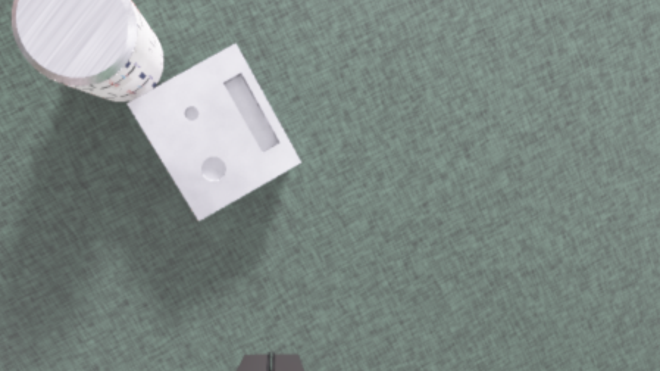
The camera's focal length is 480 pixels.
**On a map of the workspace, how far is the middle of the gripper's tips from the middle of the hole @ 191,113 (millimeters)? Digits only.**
96

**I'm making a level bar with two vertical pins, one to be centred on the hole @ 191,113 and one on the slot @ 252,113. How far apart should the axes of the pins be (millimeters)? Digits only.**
43

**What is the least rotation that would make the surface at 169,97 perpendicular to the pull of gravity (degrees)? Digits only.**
0

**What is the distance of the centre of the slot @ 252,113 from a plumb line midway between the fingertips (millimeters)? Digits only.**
89

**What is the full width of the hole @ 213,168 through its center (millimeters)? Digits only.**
18

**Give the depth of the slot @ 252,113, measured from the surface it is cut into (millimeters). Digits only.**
16

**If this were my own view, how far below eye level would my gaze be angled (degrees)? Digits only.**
77

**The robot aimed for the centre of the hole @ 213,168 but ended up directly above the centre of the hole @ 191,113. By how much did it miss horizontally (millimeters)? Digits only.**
42

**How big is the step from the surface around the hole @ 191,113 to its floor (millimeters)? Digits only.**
9

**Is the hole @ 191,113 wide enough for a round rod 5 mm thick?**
yes

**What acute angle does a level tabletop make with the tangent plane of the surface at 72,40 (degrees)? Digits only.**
0

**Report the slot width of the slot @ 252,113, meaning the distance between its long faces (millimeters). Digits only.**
15

